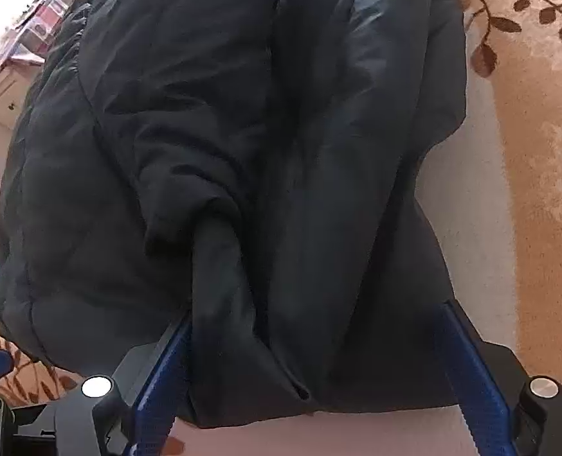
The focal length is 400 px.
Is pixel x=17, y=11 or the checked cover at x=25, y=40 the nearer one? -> the checked cover at x=25, y=40
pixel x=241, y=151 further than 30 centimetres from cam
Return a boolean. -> false
